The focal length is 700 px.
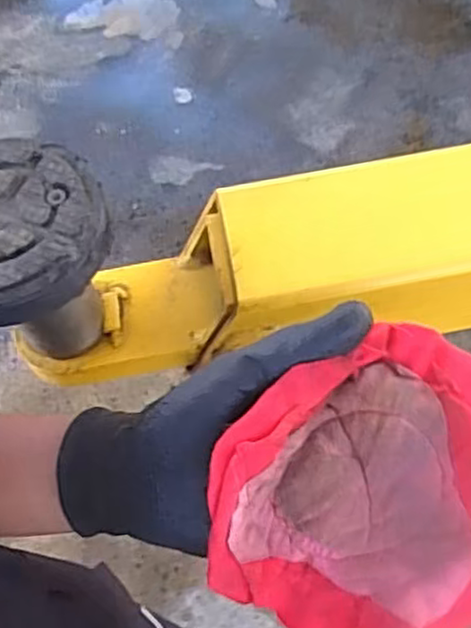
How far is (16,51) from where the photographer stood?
2.27 metres

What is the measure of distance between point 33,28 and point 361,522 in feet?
7.56

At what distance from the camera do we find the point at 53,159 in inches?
16.73

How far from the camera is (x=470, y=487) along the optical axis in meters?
0.31

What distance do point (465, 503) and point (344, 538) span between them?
5.8 centimetres

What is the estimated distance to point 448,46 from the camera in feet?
7.30

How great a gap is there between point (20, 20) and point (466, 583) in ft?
7.81

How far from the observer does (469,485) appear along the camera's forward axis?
30.6 cm

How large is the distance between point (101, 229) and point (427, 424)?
212 millimetres

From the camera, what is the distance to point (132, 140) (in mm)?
2082

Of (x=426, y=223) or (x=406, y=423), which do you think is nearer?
(x=406, y=423)

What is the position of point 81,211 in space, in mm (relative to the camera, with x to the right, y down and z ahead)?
(-86, -57, 405)

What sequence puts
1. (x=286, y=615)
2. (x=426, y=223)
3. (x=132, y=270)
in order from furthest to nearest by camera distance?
(x=132, y=270) → (x=426, y=223) → (x=286, y=615)

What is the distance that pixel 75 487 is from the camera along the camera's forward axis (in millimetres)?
347

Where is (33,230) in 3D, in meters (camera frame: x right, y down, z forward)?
(-0.112, -0.046, 0.401)

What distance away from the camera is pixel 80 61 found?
225.5 cm

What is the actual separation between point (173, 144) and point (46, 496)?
181.3 cm

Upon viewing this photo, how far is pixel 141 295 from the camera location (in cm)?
53.4

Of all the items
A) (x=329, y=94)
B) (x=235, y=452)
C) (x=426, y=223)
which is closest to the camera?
(x=235, y=452)

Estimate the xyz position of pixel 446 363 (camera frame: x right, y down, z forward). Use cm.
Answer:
(10.3, 2.4, 33.6)

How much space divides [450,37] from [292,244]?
205.8cm

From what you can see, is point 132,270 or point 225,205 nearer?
point 225,205

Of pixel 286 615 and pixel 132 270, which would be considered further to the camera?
pixel 132 270
